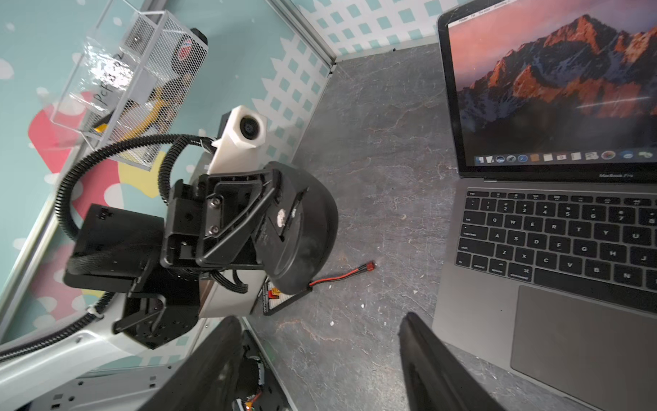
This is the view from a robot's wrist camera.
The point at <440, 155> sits 0.415 metres from the camera.
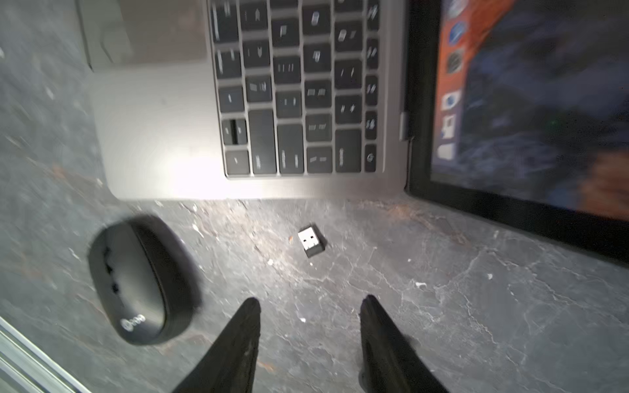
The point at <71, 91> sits 0.162 metres from the camera.
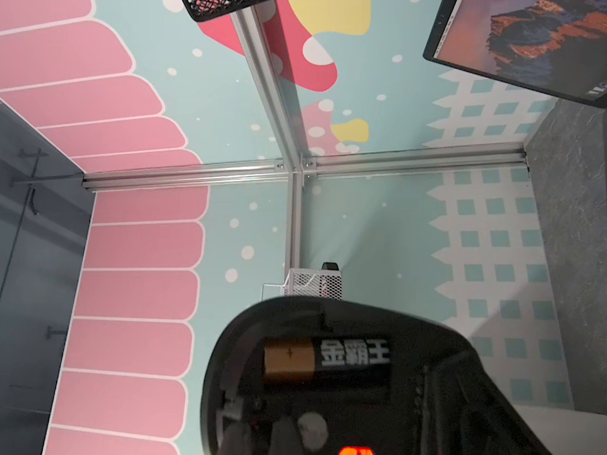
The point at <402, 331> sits 0.127 metres from the camera.
